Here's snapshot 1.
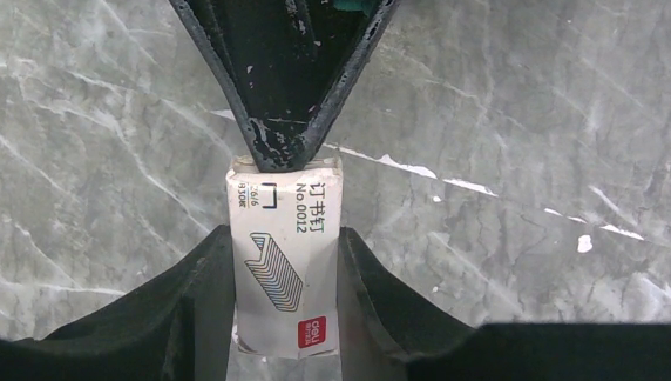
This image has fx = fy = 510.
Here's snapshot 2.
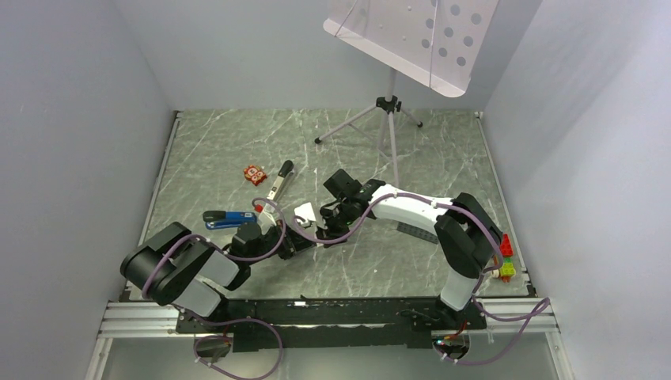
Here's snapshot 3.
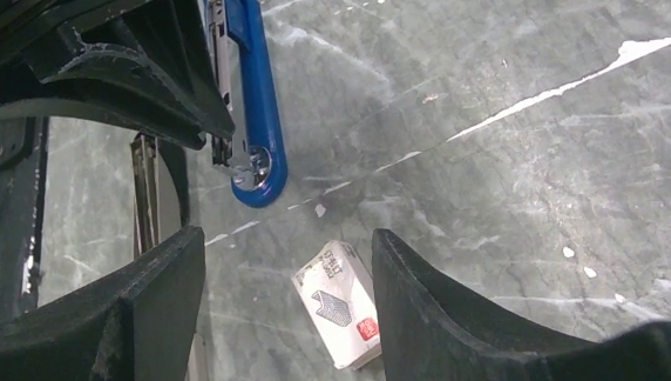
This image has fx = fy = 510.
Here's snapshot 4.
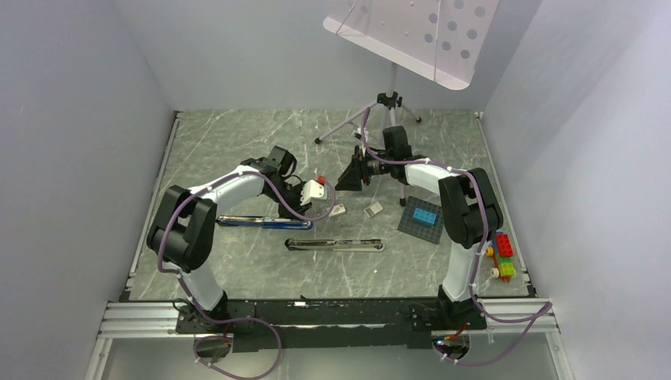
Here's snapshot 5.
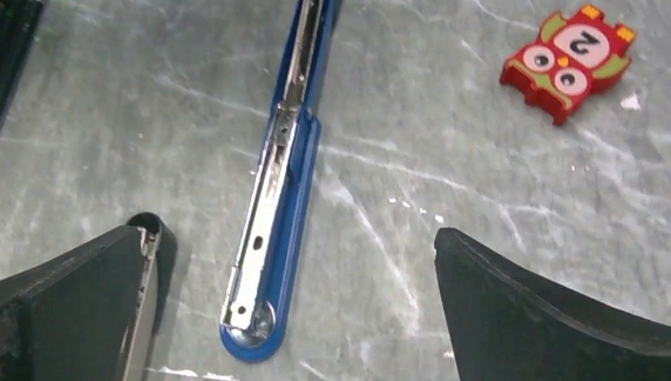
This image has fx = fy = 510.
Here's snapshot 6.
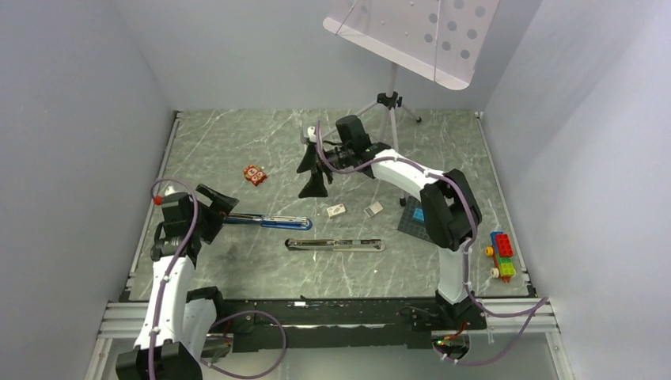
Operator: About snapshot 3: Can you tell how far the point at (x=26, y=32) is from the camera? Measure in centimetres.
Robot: 15.5 cm
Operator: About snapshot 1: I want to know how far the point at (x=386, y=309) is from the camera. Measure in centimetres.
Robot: 8.7 cm
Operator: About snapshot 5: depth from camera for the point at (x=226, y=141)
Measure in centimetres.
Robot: 33.9 cm
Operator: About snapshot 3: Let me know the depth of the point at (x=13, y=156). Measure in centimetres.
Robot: 44.9 cm
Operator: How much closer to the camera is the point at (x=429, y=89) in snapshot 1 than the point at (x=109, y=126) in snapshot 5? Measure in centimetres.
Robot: 16.2 cm
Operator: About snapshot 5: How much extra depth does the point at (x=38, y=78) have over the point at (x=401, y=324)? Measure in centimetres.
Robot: 9.6 cm
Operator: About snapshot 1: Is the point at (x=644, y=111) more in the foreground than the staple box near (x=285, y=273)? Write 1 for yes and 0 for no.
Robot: 0
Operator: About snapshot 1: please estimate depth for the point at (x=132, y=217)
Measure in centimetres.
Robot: 19.9 cm
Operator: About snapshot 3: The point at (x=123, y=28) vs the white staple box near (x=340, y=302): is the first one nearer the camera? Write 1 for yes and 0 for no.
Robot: 1
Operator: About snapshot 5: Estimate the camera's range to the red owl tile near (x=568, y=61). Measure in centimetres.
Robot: 30.8 cm
